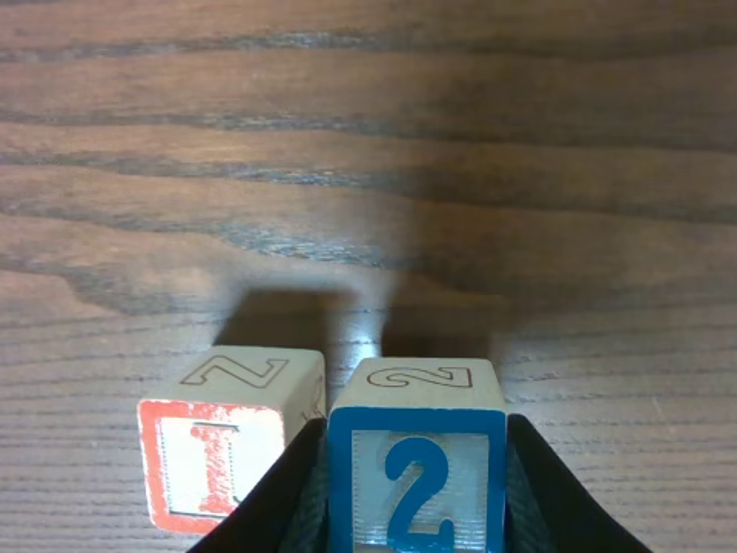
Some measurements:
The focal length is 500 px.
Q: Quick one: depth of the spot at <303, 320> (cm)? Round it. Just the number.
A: 12
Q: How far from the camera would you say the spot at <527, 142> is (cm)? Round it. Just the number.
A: 11
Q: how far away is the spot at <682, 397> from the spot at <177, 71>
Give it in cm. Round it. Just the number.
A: 14
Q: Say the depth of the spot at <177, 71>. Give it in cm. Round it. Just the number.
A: 12
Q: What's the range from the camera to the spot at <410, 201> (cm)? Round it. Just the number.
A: 11
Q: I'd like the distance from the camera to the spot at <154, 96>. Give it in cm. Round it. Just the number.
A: 12
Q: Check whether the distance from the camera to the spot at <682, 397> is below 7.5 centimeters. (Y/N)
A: N
